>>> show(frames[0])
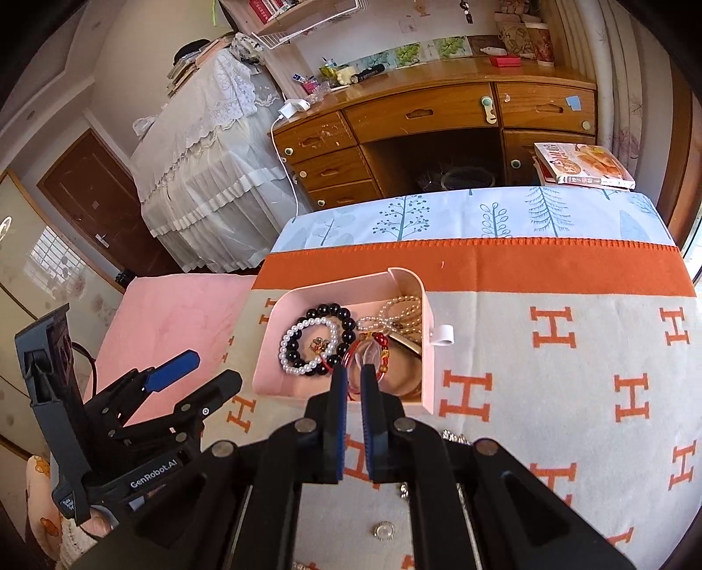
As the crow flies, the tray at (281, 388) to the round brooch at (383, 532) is nineteen centimetres.
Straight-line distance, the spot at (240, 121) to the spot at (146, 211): one hundred twenty-nine centimetres.
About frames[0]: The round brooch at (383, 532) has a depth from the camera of seventeen centimetres.
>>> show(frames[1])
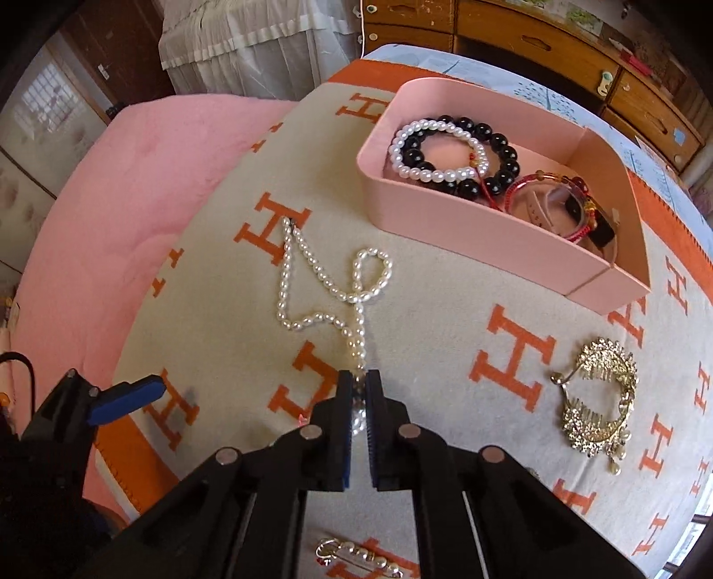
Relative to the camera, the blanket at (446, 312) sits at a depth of fourteen centimetres.
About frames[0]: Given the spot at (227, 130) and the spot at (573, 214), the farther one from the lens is the spot at (227, 130).
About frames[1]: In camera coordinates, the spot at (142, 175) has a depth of forty-five centimetres.
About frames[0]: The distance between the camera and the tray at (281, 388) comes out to twenty-nine centimetres.
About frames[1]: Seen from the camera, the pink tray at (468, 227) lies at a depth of twelve centimetres.
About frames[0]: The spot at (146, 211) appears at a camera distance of one hundred fifty-five centimetres.
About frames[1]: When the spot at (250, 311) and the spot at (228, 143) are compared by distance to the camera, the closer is the spot at (250, 311).
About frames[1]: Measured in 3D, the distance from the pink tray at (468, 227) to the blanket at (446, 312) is five centimetres.
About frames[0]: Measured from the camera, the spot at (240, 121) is ninety centimetres away.
